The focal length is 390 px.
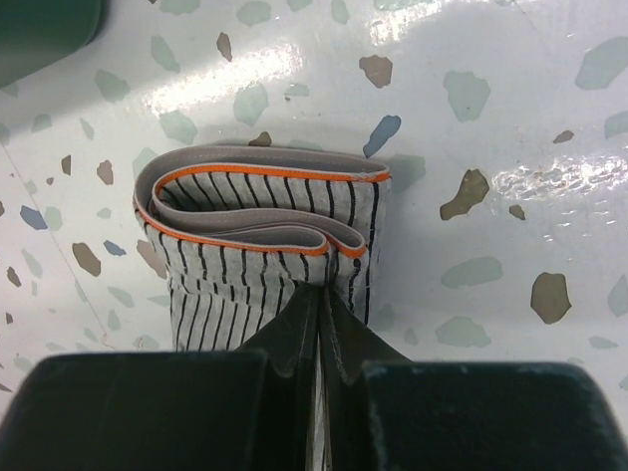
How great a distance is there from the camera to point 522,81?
0.109m

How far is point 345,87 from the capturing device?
0.124 metres

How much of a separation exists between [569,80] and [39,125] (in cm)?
19.7

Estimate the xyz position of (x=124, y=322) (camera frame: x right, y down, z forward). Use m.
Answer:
(-0.099, 0.045, 0.205)

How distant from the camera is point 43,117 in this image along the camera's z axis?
0.165 meters

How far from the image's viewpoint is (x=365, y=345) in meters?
0.084

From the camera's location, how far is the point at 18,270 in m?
0.214

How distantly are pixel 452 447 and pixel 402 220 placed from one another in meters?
0.112

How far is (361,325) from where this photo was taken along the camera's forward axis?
0.097m

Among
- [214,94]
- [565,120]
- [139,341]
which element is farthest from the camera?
[139,341]

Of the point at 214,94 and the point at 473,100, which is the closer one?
the point at 473,100

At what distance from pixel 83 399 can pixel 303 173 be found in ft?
0.333

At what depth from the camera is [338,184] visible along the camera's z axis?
126 mm

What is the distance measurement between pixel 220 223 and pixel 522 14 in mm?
112

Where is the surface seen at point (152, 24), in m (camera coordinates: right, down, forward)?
(-0.055, -0.072, 0.135)

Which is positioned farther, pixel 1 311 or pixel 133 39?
pixel 1 311

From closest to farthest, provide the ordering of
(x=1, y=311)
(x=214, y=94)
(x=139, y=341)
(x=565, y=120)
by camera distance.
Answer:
(x=565, y=120) < (x=214, y=94) < (x=139, y=341) < (x=1, y=311)

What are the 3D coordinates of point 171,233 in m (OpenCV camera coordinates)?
(-0.051, -0.001, 0.143)

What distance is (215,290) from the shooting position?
0.524 feet

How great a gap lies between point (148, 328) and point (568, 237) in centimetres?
19.0

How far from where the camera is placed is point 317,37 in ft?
0.397

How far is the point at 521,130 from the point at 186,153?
11.0 centimetres
